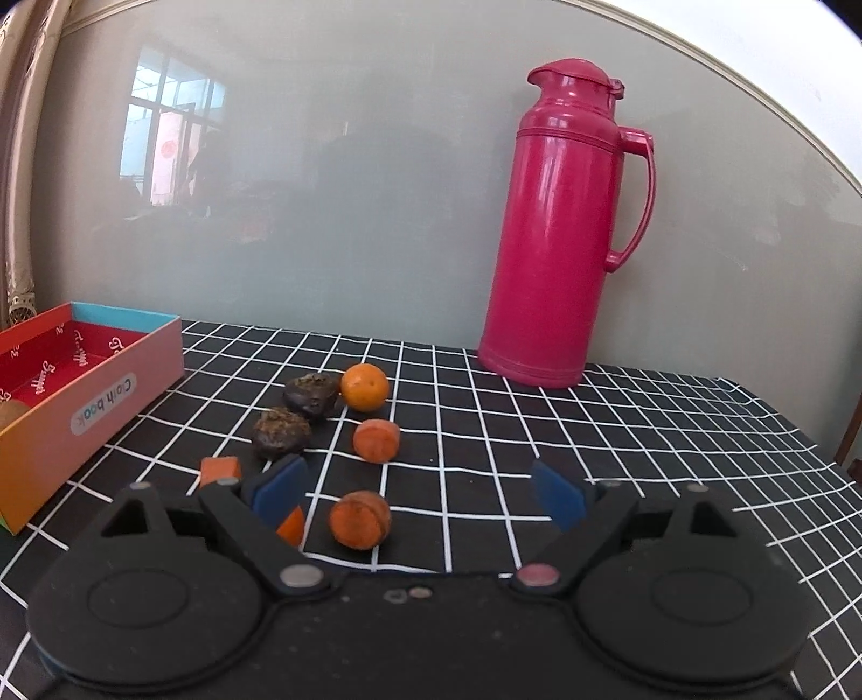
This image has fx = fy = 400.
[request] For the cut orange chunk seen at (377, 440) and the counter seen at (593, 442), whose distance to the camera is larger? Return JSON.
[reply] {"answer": "counter"}
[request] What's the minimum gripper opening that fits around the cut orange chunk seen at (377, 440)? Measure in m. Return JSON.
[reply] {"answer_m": 0.032}
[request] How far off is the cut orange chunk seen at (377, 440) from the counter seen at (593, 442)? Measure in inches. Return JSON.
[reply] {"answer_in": 7.7}
